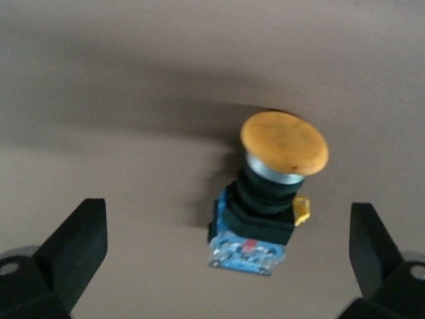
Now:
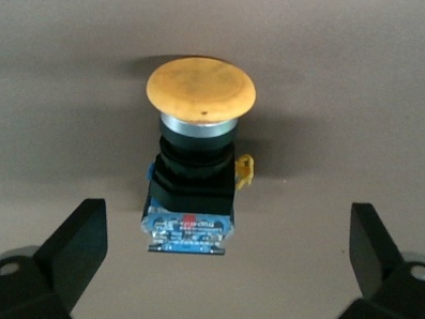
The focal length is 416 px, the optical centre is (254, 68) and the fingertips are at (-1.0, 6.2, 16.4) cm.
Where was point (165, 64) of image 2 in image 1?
[256, 116]
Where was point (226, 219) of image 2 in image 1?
[279, 248]
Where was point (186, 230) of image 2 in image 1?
[246, 253]
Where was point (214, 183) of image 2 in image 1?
[278, 218]
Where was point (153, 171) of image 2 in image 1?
[228, 200]
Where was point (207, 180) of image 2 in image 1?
[273, 215]
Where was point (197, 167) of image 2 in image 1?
[269, 205]
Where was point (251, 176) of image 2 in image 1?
[307, 215]
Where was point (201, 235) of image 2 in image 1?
[256, 258]
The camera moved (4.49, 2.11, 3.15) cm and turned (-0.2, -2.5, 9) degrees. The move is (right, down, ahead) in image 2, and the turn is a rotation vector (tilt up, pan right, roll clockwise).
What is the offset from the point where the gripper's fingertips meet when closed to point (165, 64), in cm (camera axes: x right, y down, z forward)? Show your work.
In image 1: (256, 116)
Lens distortion: small
Without the rotation = (256, 116) rotated by (0.2, 2.5, -9) degrees = (281, 112)
Shift in x = 281 - 165 = 116 px
Pixels from centre = 281 - 254 = 27 px
Depth = (focal length * move right - pixels from centre * move ahead) / shift = (416 * 4.49 - 27 * 3.15) / 116 = (1867.84 - 85.05) / 116 = 1782.79 / 116 = 15.4 cm
Right of the camera = (x - centre x) * depth / focal length = (165 - 254) * 15.4 / 416 = -3.3 cm
Down from the camera = (y - centre y) * depth / focal length = (64 - 68) * 15.4 / 416 = -0.1 cm
Offset = (right, down, depth) - fingertips = (-3.3, -0.1, 15.4) - (-1.0, 6.2, 16.4) = (-2.3, -6.3, -1.0) cm
Is that point where the fingertips would close? no
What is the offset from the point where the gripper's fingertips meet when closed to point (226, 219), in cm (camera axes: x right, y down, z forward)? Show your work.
In image 1: (279, 248)
Lens distortion: small
Without the rotation = (279, 248) rotated by (0.2, 2.5, -9) degrees = (325, 240)
Shift in x = 325 - 226 = 99 px
Pixels from centre = 325 - 254 = 71 px
Depth = (focal length * move right - pixels from centre * move ahead) / shift = (416 * 4.49 - 71 * 3.15) / 99 = (1867.84 - 223.65) / 99 = 1644.19 / 99 = 16.6 cm
Right of the camera = (x - centre x) * depth / focal length = (226 - 254) * 16.6 / 416 = -1.1 cm
Down from the camera = (y - centre y) * depth / focal length = (219 - 68) * 16.6 / 416 = 6.0 cm
Offset = (right, down, depth) - fingertips = (-1.1, 6.0, 16.6) - (-1.0, 6.2, 16.4) = (-0.1, -0.2, 0.2) cm
Is that point where the fingertips would close? yes
